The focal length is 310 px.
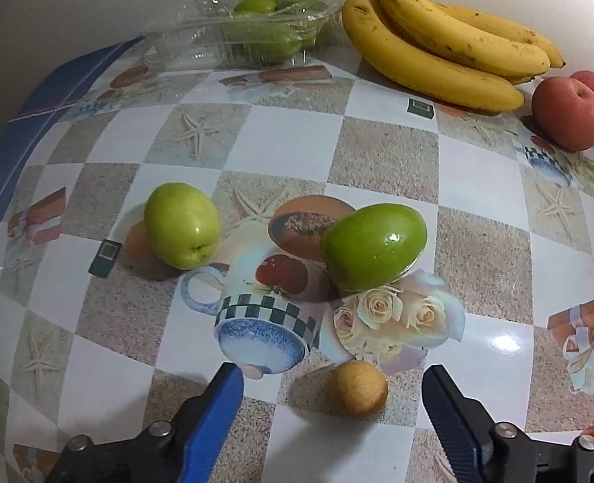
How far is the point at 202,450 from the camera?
0.211 feet

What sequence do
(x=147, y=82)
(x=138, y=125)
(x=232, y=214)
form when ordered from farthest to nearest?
1. (x=147, y=82)
2. (x=138, y=125)
3. (x=232, y=214)

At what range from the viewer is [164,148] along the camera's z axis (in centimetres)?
20.1

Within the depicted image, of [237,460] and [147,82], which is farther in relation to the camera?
[147,82]

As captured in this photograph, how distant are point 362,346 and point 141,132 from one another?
0.22 meters

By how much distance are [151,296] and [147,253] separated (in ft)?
0.09

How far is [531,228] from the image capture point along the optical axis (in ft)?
0.51

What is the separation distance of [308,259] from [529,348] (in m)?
0.13

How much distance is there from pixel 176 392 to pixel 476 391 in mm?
149

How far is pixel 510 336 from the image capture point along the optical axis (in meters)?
0.13

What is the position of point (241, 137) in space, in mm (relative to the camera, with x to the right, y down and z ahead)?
(-38, -71, 198)

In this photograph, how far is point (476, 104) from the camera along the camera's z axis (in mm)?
198

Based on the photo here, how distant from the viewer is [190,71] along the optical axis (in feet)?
0.84

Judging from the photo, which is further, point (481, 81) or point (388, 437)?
point (481, 81)

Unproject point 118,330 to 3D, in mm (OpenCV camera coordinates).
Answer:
(-102, 45, 146)

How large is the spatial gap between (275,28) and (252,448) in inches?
11.41

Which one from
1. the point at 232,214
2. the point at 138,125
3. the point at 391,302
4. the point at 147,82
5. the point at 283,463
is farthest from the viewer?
the point at 147,82

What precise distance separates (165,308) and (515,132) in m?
0.29

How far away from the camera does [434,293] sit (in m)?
0.14

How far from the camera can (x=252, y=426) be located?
121 mm

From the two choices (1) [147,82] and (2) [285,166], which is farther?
(1) [147,82]

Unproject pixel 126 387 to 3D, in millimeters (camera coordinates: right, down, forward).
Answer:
(-94, 72, 131)

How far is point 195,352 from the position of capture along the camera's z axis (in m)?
0.14
